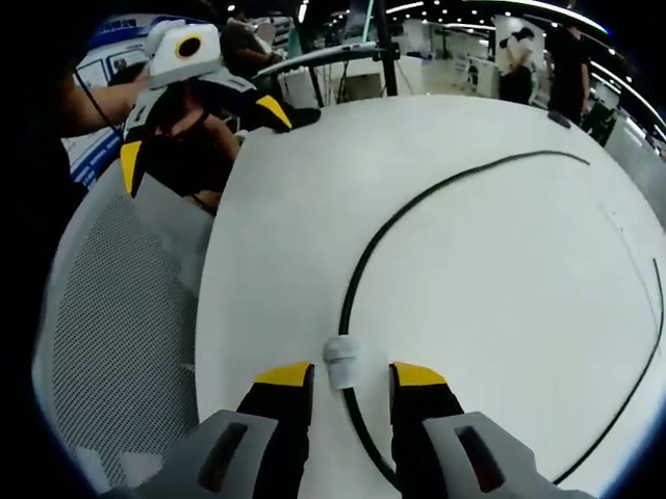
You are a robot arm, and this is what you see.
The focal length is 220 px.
Q1. Where along the depth axis is the gland at 340,360, counting from the camera in millimetres? No need to be exact. Say it as you would aloud.
A1. One hundred thirty-one millimetres

Q2. Quick one: the spot at pixel 497,106 nearer the lens than the spot at pixel 323,236?
A2. Nope

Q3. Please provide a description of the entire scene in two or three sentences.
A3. A white tabletop fills most of the view, with a long dark cable curving across it and a small pale fitting around the cable. Two gripper fingers with yellow tips reach in from the bottom edge, and a similar yellow-tipped gripper device is visible at the upper left beside a person's hand and arm. Several people and bright ceiling lights can be seen in the indoor space behind the table.

Q4. How far from the camera would you say the spot at pixel 296,197 is in millimetres? No need to be exact. Say it as you would aloud.
A4. Two hundred forty-one millimetres

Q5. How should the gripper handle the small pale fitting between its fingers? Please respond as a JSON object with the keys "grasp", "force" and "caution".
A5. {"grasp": "close both fingers evenly on opposite sides of the fitting", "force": "gentle but firm", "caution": "avoid pinching or sharply bending the cable that passes through it"}

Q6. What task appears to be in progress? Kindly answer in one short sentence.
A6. The gripper appears to be about to grasp the small fitting on a cable.

